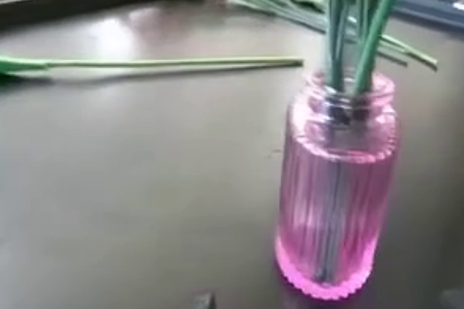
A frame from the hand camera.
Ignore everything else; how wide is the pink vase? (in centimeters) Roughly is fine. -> 4 cm.
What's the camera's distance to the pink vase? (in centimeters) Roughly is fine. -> 18 cm.
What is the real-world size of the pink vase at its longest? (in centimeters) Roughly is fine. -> 8 cm.
